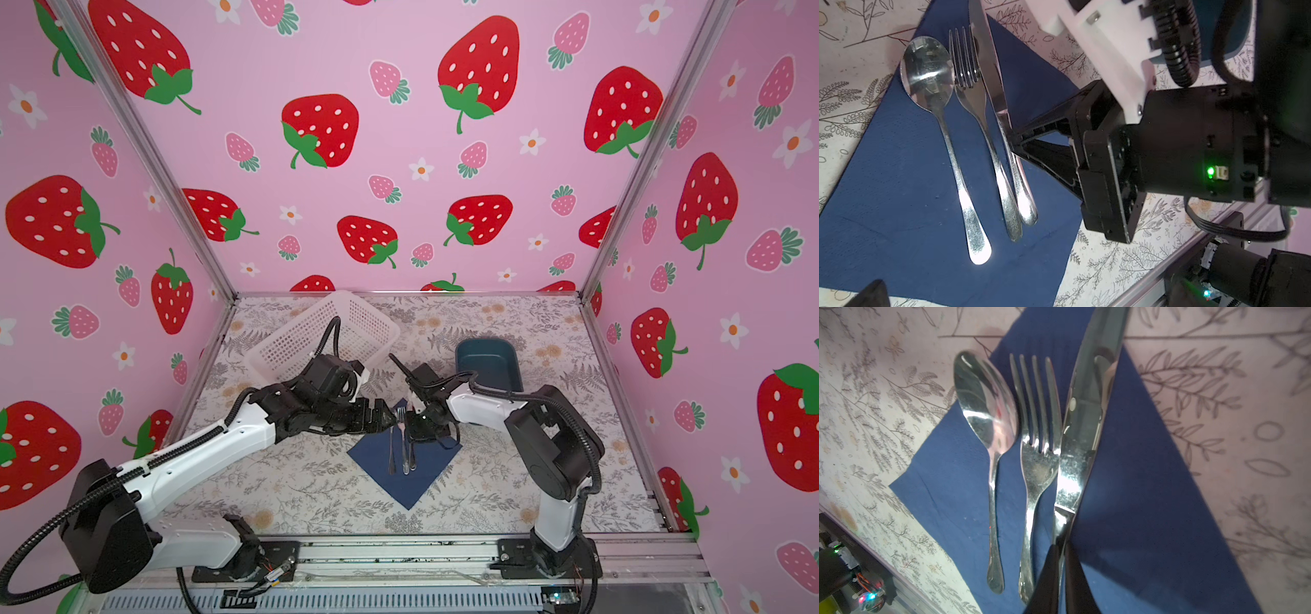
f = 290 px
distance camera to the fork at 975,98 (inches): 8
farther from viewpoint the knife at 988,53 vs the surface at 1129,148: knife at 988,53
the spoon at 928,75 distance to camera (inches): 7
